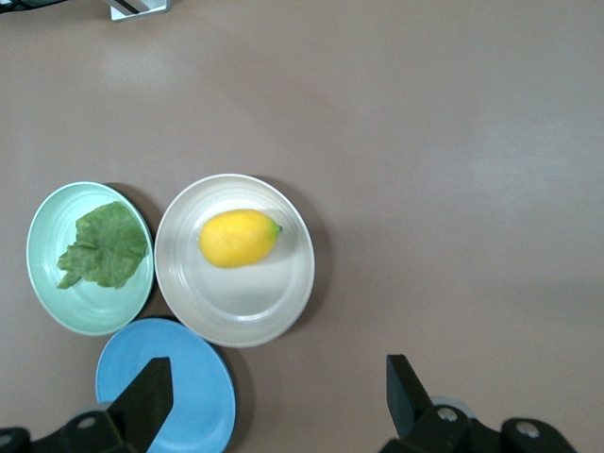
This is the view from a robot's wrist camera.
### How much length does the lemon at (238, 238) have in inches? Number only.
3.6

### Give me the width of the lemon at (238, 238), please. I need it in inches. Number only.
2.3

